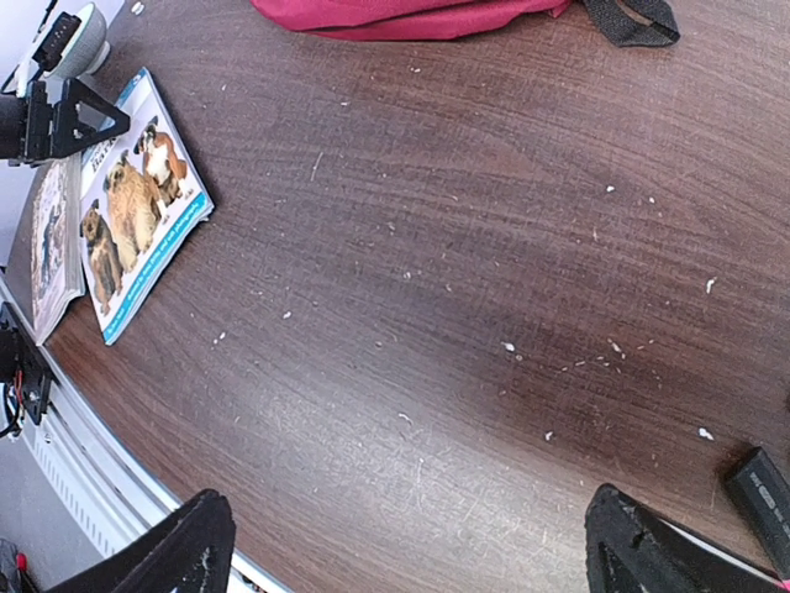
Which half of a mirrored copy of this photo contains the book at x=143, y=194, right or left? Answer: right
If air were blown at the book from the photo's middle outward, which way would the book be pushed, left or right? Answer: left
